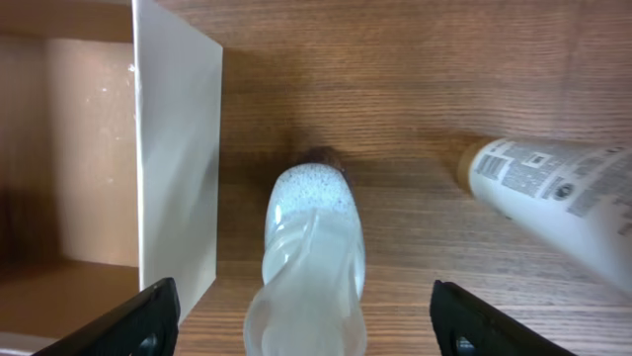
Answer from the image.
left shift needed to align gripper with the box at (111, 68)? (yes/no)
yes
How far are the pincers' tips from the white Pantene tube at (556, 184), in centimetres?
about 11.4cm
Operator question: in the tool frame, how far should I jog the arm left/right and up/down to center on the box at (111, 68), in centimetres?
left 15.5cm; up 4.6cm
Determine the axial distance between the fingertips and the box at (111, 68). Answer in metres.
about 0.181m
